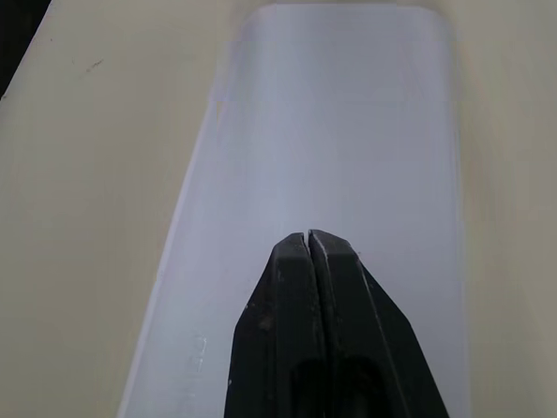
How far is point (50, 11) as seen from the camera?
22.8 cm

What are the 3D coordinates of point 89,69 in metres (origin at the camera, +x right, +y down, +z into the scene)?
(-0.103, -0.076, 0.197)

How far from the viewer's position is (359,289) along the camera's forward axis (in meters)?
0.067

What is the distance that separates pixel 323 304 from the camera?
0.066 meters

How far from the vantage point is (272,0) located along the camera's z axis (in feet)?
0.663

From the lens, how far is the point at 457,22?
176mm

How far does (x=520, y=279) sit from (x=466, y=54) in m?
0.102

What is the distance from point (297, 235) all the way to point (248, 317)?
2.8cm

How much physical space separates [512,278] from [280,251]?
87mm

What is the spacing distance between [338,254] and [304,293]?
12 millimetres

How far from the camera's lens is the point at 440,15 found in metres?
0.180

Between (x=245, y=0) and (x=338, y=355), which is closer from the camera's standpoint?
(x=338, y=355)

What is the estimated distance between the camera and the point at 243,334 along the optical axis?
2.48 inches

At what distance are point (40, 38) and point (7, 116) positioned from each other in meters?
0.061

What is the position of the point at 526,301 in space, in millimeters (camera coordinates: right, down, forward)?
(78, 29, 116)

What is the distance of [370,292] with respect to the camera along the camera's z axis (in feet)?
0.220

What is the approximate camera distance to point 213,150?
5.84 inches

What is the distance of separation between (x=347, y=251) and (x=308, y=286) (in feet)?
0.040

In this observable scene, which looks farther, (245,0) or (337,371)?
(245,0)

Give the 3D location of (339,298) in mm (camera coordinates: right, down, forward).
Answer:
(11, 16, 65)
